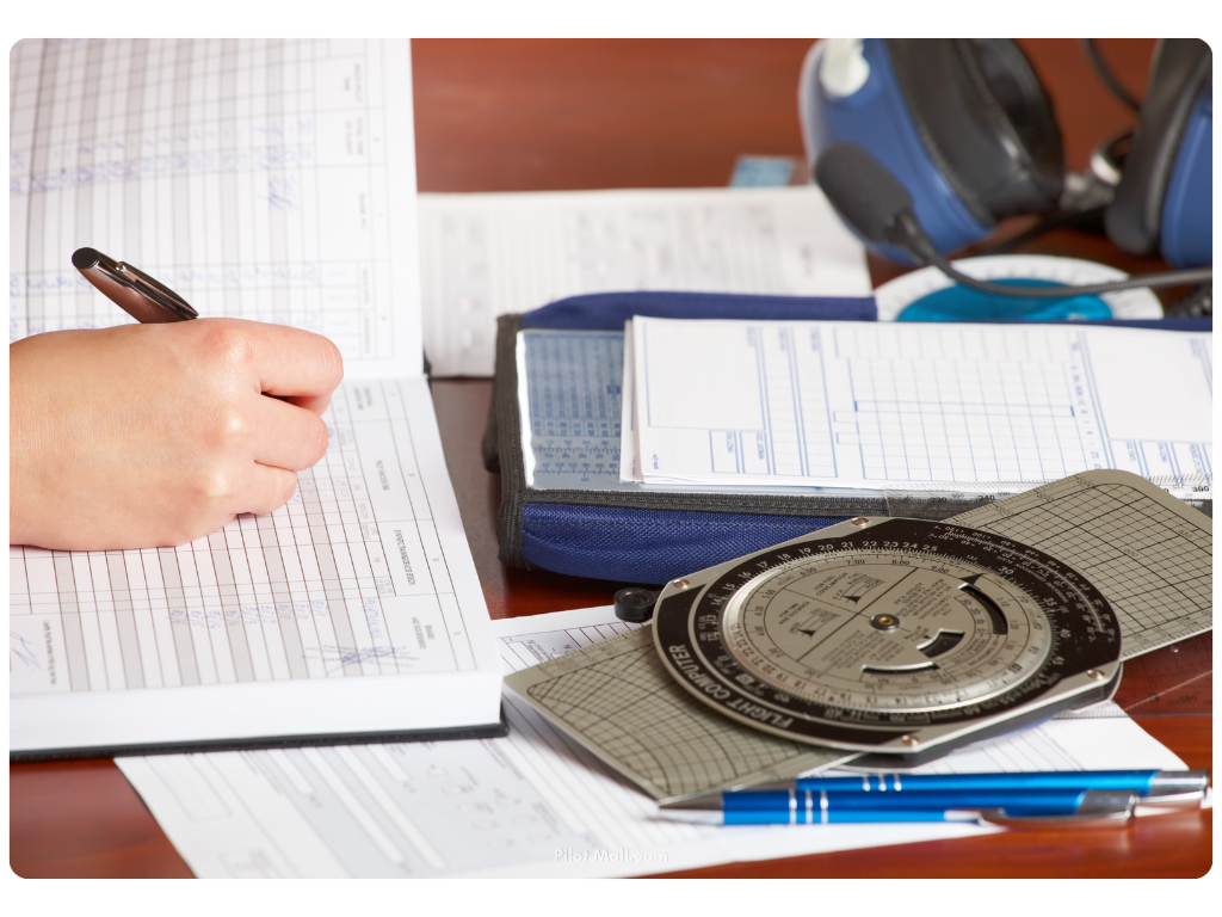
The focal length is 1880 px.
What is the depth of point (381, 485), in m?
0.571
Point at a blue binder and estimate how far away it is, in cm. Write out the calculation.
Pixel: (664, 517)
Edge pixels: (503, 493), (1211, 326)
Size in the image = √((1211 - 503)² + (493 - 326)²) = 727 px
True size ≈ 21.1 cm
Distance from the camera = focal length · true size / size in the image = 1880 · 21.1 / 727 = 54.6 cm
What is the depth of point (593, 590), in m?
0.552
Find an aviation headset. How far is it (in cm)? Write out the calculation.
Pixel: (1004, 148)
Edge pixels: (802, 122), (1213, 177)
Size in the image = √((1213 - 802)² + (177 - 122)²) = 415 px
True size ≈ 15.9 cm
Distance from the camera = focal length · true size / size in the image = 1880 · 15.9 / 415 = 72.0 cm
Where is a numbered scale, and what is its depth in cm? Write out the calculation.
Pixel: (888, 639)
Edge pixels: (654, 634), (1119, 639)
Size in the image = √((1119 - 654)² + (639 - 634)²) = 465 px
True size ≈ 11.9 cm
Distance from the camera = focal length · true size / size in the image = 1880 · 11.9 / 465 = 48.1 cm
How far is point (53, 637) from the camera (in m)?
0.487
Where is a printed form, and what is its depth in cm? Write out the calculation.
Pixel: (519, 799)
Edge pixels: (153, 813), (1179, 762)
Size in the image = √((1179 - 153)² + (813 - 762)²) = 1027 px
True size ≈ 25.2 cm
Distance from the camera = focal length · true size / size in the image = 1880 · 25.2 / 1027 = 46.1 cm
